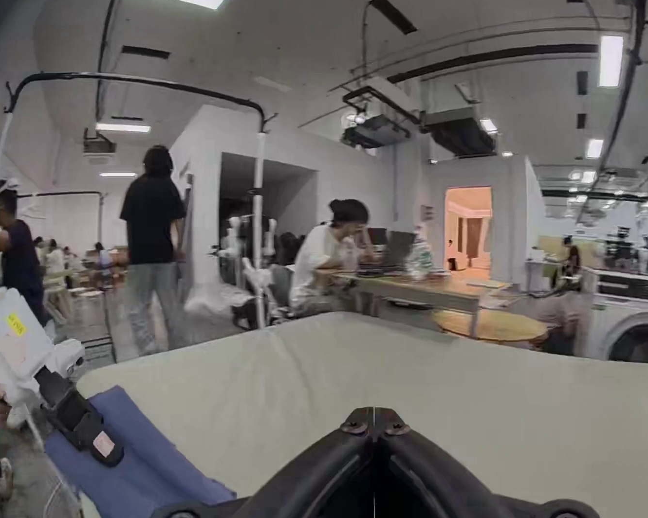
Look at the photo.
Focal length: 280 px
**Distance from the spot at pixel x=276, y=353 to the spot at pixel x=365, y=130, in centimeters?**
558.2 centimeters

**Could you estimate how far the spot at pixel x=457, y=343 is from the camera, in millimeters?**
855 millimeters

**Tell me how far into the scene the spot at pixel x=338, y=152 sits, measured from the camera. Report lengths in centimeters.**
548.7 centimeters

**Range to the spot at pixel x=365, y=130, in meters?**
5.397 meters

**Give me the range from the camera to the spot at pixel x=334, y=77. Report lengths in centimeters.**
592.0 centimeters

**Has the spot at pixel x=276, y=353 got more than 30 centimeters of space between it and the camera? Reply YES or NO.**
YES

